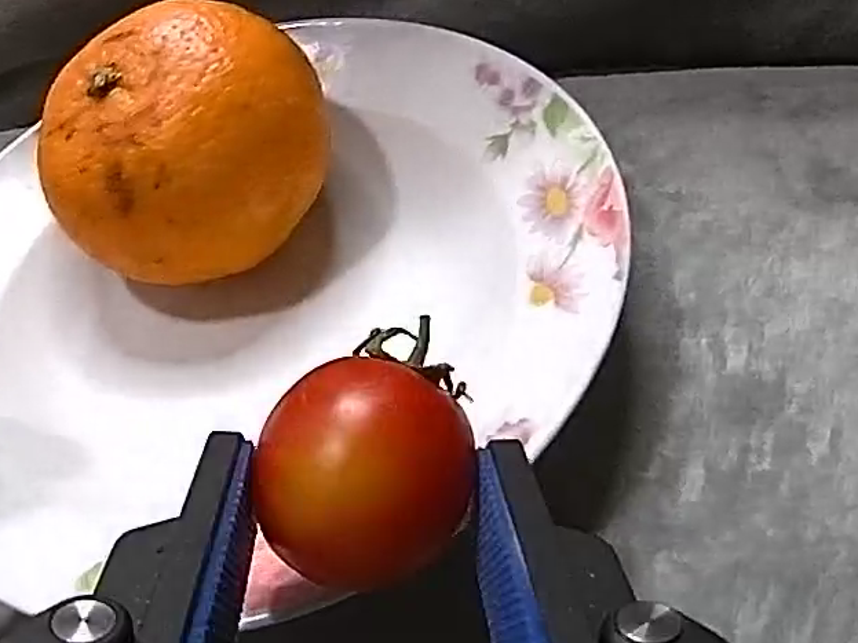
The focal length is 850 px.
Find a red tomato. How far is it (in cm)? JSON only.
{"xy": [365, 470], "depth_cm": 10.8}
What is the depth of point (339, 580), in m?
0.111
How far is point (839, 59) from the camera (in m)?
0.233
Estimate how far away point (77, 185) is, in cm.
18.9
